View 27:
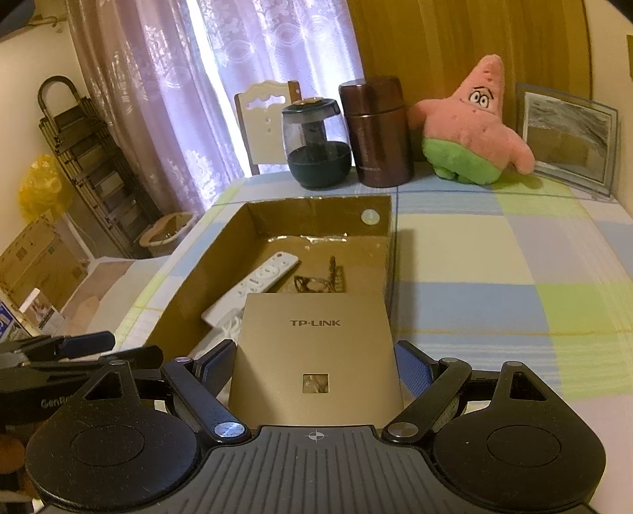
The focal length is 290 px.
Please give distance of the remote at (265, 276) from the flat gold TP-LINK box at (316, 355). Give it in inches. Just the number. 9.4
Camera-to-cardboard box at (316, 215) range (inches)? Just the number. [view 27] 16.1
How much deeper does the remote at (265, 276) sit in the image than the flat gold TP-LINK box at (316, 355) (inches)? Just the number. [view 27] 9.0
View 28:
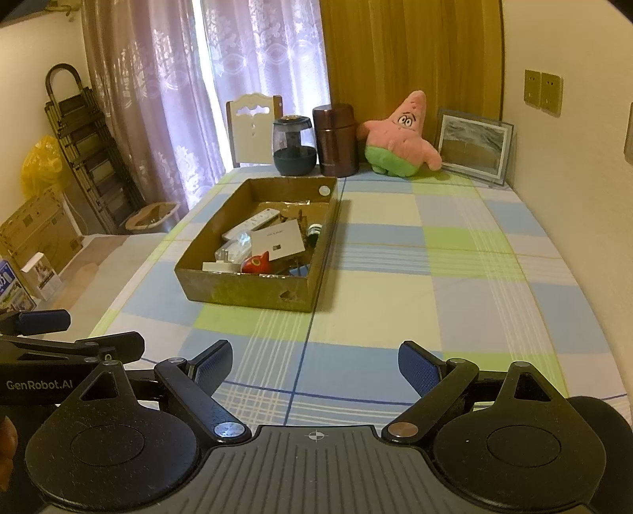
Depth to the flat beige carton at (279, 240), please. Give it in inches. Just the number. 18.9
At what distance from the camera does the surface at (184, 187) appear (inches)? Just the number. 75.6
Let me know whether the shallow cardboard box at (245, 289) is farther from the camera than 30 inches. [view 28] nope
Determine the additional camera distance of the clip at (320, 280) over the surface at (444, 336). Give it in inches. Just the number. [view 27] 3.6
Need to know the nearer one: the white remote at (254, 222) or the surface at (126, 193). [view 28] white remote at (254, 222)
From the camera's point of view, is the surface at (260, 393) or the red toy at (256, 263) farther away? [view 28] red toy at (256, 263)
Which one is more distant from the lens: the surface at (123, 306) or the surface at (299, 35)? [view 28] surface at (299, 35)
